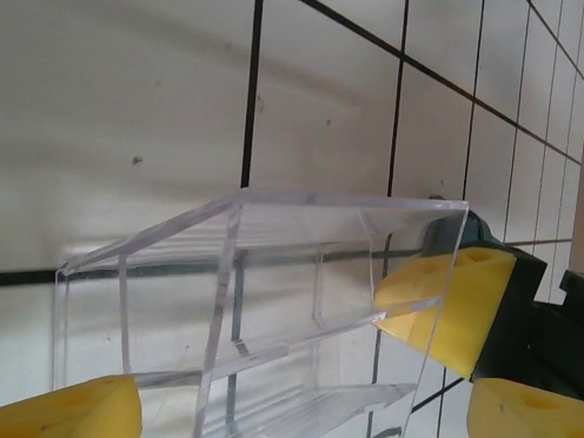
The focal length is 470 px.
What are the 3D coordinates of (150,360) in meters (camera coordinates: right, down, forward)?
(-0.043, 0.043, 0.140)

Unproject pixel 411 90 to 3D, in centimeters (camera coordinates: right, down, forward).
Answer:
(6.3, -6.7, 24.5)

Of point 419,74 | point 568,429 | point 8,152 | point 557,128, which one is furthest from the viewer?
point 557,128

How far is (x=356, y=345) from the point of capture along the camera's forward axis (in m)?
0.23

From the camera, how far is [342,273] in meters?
0.21

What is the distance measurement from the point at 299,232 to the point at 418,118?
0.368 ft

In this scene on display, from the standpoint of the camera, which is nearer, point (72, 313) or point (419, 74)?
point (72, 313)

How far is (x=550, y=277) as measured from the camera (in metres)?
0.54

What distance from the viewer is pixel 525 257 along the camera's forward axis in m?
0.19

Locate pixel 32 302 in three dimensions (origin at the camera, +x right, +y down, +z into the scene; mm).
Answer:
(-63, 20, 113)

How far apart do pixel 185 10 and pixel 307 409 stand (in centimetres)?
15.8

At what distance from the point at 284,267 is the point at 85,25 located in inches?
4.13

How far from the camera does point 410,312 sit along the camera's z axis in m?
0.18

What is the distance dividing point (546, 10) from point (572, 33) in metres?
0.11

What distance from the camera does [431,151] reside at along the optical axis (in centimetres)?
26.8

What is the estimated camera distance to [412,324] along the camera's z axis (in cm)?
18.4

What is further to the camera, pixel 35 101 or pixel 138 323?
pixel 138 323

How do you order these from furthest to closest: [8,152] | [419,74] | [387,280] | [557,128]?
[557,128] > [419,74] > [387,280] > [8,152]

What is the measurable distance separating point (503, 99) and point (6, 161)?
344mm

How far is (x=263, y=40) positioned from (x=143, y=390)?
0.396ft

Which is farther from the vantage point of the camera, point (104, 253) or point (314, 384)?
point (314, 384)

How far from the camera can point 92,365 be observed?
0.13 m

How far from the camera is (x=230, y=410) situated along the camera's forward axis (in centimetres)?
16.6
